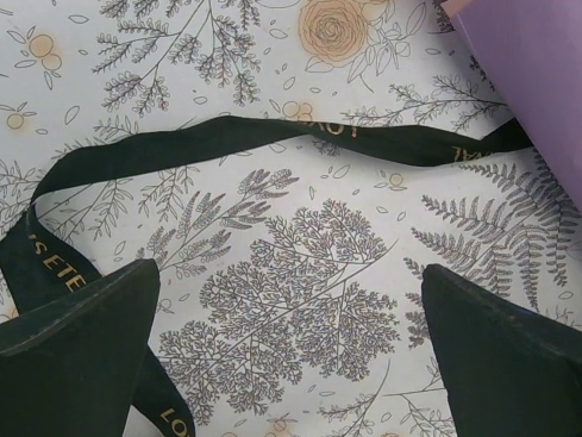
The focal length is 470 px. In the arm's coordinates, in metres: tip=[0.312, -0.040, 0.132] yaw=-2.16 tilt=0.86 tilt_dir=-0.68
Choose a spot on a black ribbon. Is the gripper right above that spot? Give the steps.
Black ribbon: at (42, 268)
Going straight down, the gripper lands at: (268, 244)
Gap right in the picture ≈ -0.121 m
Gap up in the picture ≈ -0.013 m
Picture right, in the arm's axes = (cos(yaw), sin(yaw)) = (cos(-2.16), sin(-2.16)) = (-0.556, -0.831)
Picture up, in the arm's axes = (-sin(yaw), cos(yaw)) = (0.831, -0.556)
Move = gap right × picture right + gap up × picture up = -0.121 × (-0.556, -0.831) + (-0.013) × (0.831, -0.556) = (0.056, 0.108) m
Target = tip + move = (0.312, -0.040) + (0.056, 0.108) = (0.368, 0.068) m
Length of the move = √(0.056² + 0.108²) = 0.122 m
Lined up (within 0.02 m)? 0.122 ≥ 0.02, so no
